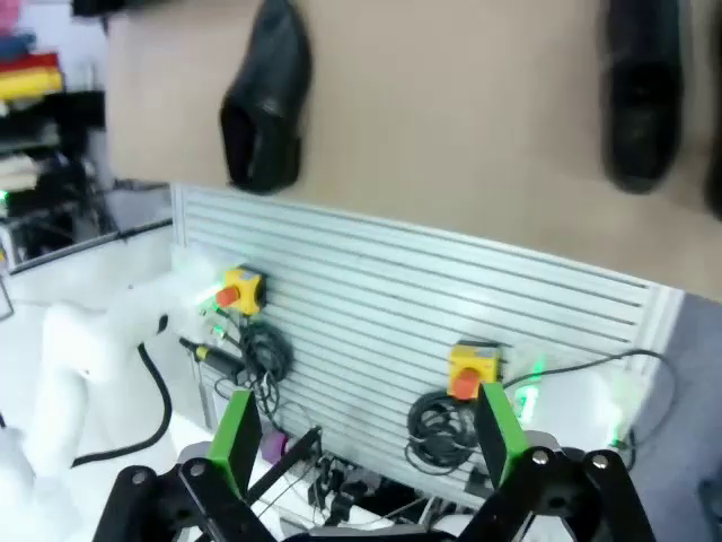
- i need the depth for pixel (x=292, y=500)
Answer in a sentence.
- I'd estimate 887 mm.
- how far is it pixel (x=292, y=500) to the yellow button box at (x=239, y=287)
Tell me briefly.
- Just about 532 mm.
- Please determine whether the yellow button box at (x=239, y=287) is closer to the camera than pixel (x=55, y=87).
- yes
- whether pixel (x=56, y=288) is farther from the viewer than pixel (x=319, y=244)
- yes
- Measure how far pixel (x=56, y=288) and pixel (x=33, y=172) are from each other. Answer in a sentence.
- That's roughly 883 mm.
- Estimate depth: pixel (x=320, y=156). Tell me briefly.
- 531 mm or so.
